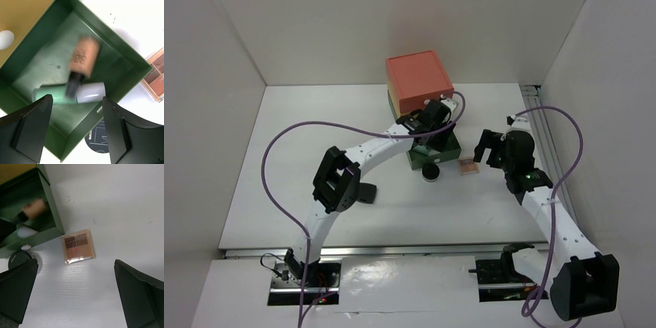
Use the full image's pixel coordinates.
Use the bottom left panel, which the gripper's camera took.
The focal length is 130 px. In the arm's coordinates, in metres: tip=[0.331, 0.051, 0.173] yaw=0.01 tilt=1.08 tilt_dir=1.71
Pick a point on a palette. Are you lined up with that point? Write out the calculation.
Palette: at (78, 246)
Going straight down, the gripper lands at: (95, 266)
Offset right in the image ≈ -0.038 m
Offset up in the image ≈ 0.045 m
Image right, in the arm's axes = (cos(yaw), sin(yaw)) = (cos(0.01), sin(0.01)) = (1.000, 0.010)
Image up, in the arm's axes = (-sin(yaw), cos(yaw)) = (-0.010, 1.000)
Move = offset right · image right + offset up · image up = -0.038 · (1.000, 0.010) + 0.045 · (-0.010, 1.000) = (-0.038, 0.045) m
Target = tip + move = (0.331, 0.051) + (-0.038, 0.045) = (0.293, 0.096) m
Length of the move = √((-0.038)² + 0.045²) = 0.059 m
Lined up (within 0.02 m)? 0.059 ≥ 0.02, so no
